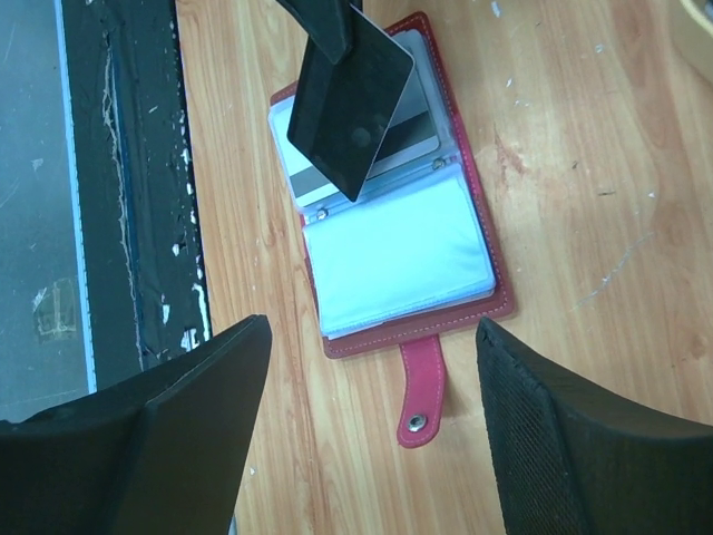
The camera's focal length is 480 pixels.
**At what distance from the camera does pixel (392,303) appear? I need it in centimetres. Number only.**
24

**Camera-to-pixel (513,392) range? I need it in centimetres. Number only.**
10

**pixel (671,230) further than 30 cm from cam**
No

